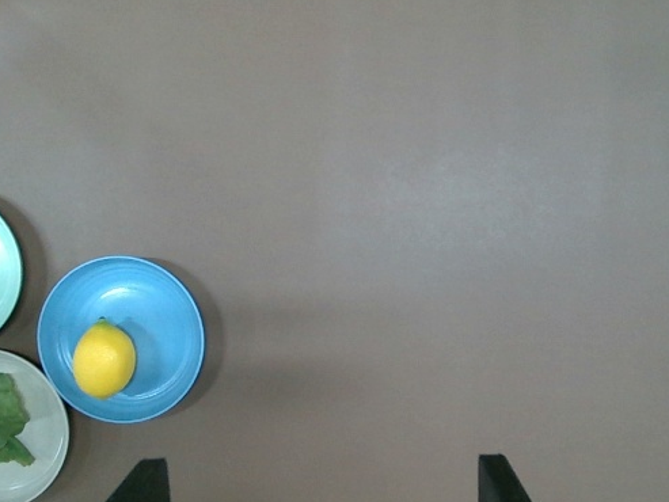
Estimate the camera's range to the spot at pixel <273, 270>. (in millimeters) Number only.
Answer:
635
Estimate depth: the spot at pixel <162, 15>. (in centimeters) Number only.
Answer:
64.6
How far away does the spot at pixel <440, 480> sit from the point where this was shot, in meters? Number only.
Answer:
0.617
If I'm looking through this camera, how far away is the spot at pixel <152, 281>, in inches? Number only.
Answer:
25.1
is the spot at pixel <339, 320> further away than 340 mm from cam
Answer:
Yes.
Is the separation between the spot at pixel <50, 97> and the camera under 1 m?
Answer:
Yes.
